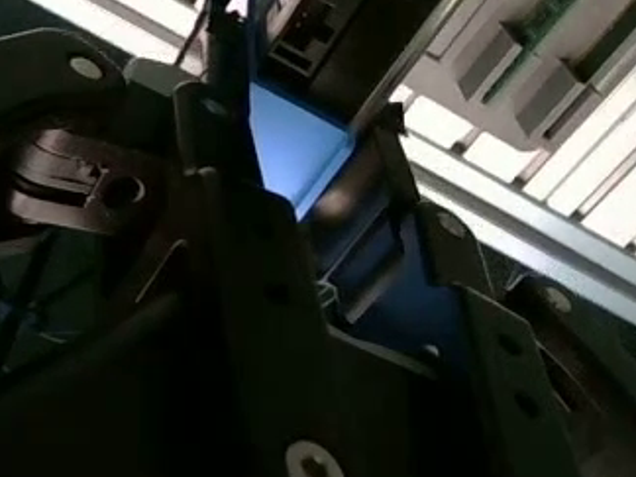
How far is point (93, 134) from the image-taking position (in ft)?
0.345

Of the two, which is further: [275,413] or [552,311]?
[552,311]

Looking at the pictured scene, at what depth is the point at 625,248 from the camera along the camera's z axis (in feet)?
1.495

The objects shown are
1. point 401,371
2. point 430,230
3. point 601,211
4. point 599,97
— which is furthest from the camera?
point 601,211

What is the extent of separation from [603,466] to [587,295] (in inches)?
14.94

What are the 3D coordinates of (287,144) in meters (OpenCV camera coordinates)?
(-0.005, -0.017, 0.137)

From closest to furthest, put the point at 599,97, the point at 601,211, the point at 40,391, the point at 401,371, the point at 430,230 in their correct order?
1. the point at 40,391
2. the point at 401,371
3. the point at 430,230
4. the point at 599,97
5. the point at 601,211

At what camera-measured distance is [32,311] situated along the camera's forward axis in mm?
1166

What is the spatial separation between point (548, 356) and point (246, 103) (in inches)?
2.31

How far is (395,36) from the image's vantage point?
0.133 metres

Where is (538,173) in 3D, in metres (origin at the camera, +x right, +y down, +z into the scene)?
(0.115, -0.035, 0.422)

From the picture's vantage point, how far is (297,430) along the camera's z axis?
0.234 ft

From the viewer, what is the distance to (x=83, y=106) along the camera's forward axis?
3.97 inches

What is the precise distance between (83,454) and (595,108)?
38.1 cm

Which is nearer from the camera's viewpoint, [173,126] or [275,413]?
[275,413]

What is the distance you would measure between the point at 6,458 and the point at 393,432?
0.041 meters

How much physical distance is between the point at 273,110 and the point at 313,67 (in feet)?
0.035

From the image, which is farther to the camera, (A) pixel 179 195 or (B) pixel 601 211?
(B) pixel 601 211

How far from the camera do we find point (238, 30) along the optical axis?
0.466ft

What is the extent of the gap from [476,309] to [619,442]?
27 mm

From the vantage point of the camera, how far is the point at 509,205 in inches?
17.05

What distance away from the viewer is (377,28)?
133 millimetres

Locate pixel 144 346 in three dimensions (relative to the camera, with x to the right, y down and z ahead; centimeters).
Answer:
(-1.8, 1.1, 7.9)
